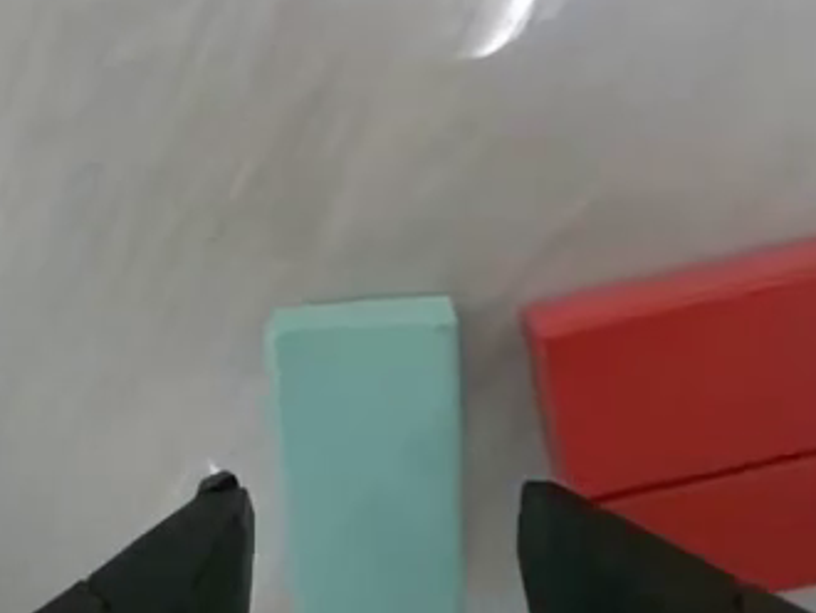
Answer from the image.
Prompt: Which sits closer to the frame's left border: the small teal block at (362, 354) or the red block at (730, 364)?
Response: The small teal block.

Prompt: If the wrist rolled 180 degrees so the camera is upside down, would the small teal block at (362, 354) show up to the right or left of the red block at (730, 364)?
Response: Right.

